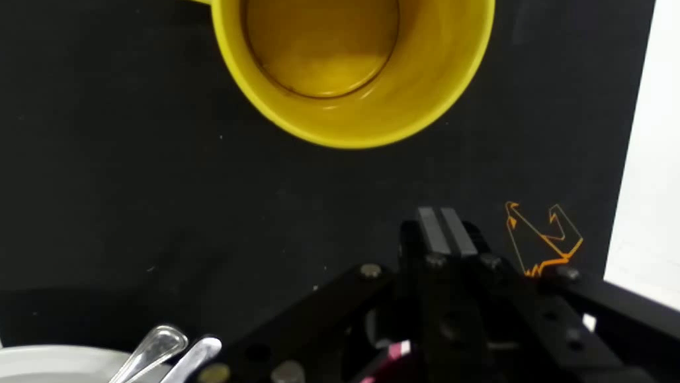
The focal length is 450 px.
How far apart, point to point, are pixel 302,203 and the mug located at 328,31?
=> 92mm
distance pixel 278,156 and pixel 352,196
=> 47mm
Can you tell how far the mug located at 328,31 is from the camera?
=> 216mm
